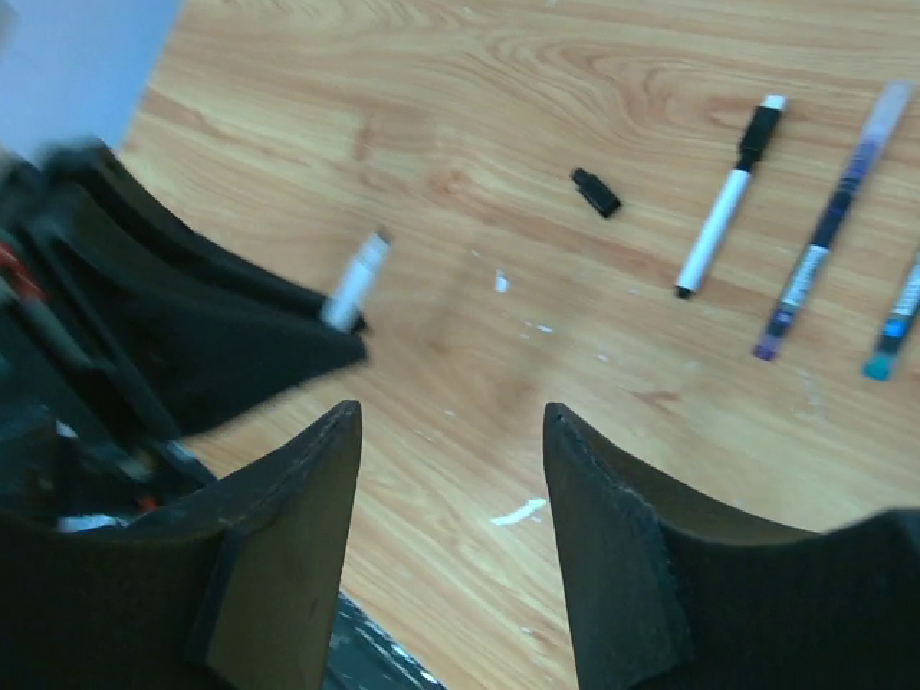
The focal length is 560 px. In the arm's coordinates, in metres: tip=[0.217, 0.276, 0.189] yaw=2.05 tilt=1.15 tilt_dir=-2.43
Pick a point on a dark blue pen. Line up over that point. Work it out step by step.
Dark blue pen: pixel (893, 101)
Going straight down, the gripper lands at: (591, 443)
Error right in the picture ≈ 0.154 m
Error up in the picture ≈ 0.153 m
Picture right, in the arm's axes = (cos(yaw), sin(yaw)) = (cos(2.05), sin(2.05)) = (-0.461, 0.887)
Picture up, in the arm's axes = (-sin(yaw), cos(yaw)) = (-0.887, -0.461)
Move = error right × picture right + error up × picture up = 0.154 × (-0.461, 0.887) + 0.153 × (-0.887, -0.461) = (-0.207, 0.066) m
Goal = tip + move = (0.217, 0.276) + (-0.207, 0.066) = (0.010, 0.342) m
Length of the move = √((-0.207)² + 0.066²) = 0.217 m
Lined up before the move (within 0.02 m)? 0.217 ≥ 0.02, so no
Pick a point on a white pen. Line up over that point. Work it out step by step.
White pen: pixel (765, 121)
Going straight down, the gripper lands at: (591, 443)
Error right in the picture ≈ 0.101 m
Error up in the picture ≈ 0.156 m
Picture right, in the arm's axes = (cos(yaw), sin(yaw)) = (cos(2.05), sin(2.05)) = (-0.461, 0.887)
Picture up, in the arm's axes = (-sin(yaw), cos(yaw)) = (-0.887, -0.461)
Move = error right × picture right + error up × picture up = 0.101 × (-0.461, 0.887) + 0.156 × (-0.887, -0.461) = (-0.185, 0.018) m
Goal = tip + move = (0.217, 0.276) + (-0.185, 0.018) = (0.032, 0.294) m
Length of the move = √((-0.185)² + 0.018²) = 0.186 m
Lined up before the move (within 0.02 m)? 0.186 ≥ 0.02, so no
